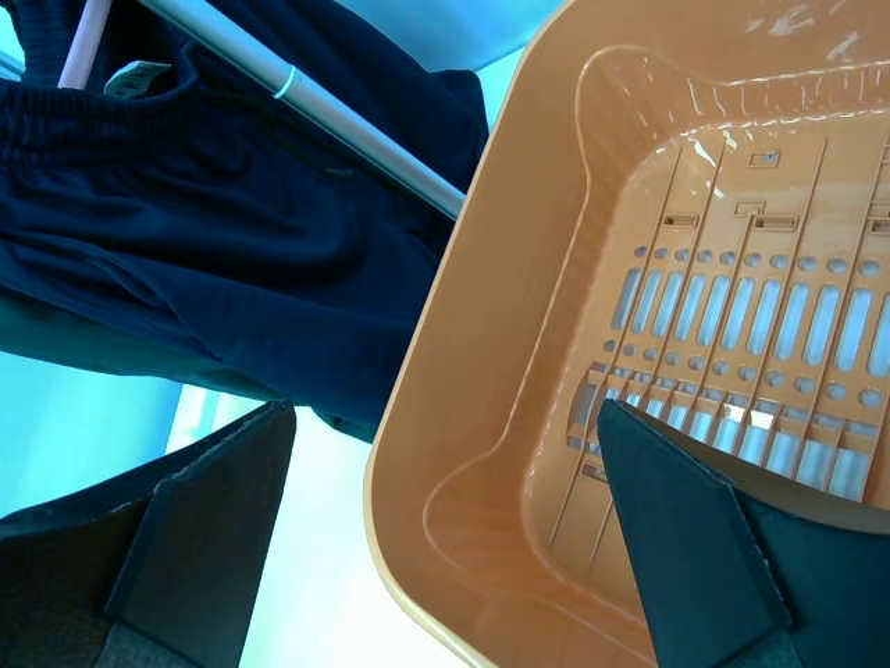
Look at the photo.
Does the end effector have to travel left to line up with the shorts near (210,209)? Yes
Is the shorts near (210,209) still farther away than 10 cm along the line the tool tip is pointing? Yes
